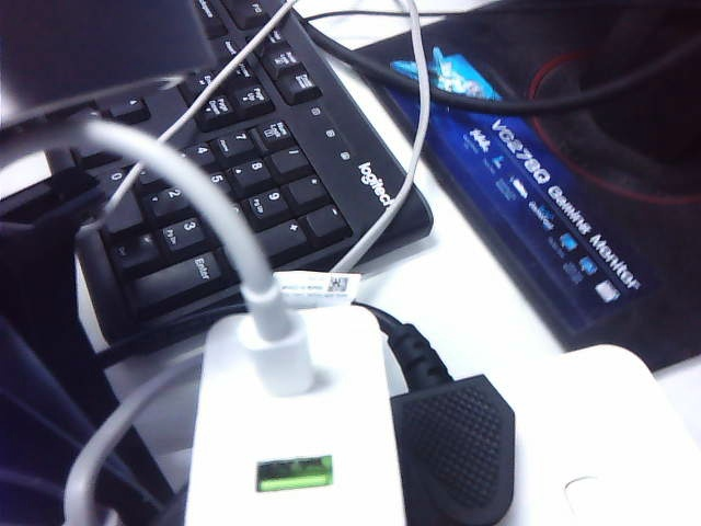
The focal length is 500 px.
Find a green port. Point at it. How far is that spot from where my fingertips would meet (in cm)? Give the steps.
Where the fingertips would meet: at (310, 455), depth ~ 9.6 cm
Green port: at (294, 475), depth ~ 8.5 cm
Ahead = object depth - fingertip depth = 8.5 - 9.6 = -1.1 cm
Right of the fingertips ~ -0.2 cm
Down from the fingertips ~ -0.1 cm
Total distance = sqrt(ahead**2 + right**2 + down**2) = sqrt((-1.1)**2 + (-0.2)**2 + (-0.1)**2) = 1.1 cm
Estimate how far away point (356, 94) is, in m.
0.29
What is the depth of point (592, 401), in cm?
14.7
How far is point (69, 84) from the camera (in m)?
0.07
